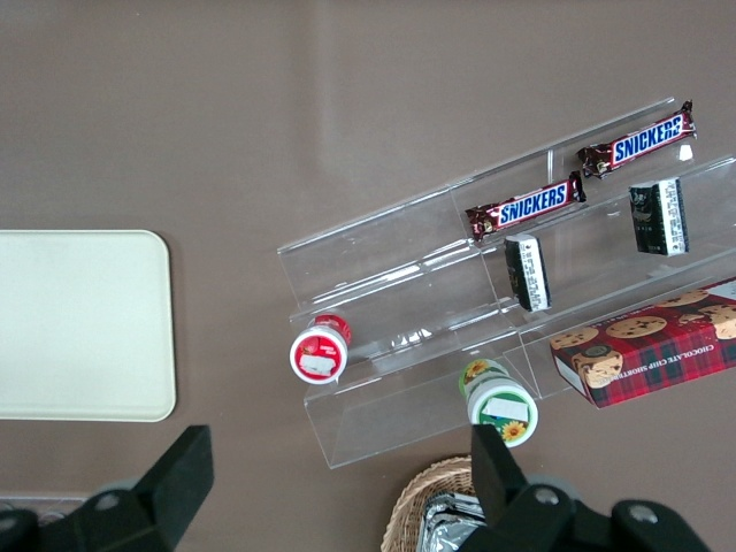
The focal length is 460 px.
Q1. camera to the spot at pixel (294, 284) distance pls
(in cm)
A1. 58.6cm, roughly.

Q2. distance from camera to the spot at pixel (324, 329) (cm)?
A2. That's 42.6cm.

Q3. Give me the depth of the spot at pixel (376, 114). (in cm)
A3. Somewhere near 55.7cm.

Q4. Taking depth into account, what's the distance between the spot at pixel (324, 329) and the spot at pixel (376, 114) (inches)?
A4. I get 11.1in.

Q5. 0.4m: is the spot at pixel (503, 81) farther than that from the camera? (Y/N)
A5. Y

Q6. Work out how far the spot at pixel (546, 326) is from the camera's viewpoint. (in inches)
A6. Somewhere near 21.0in.

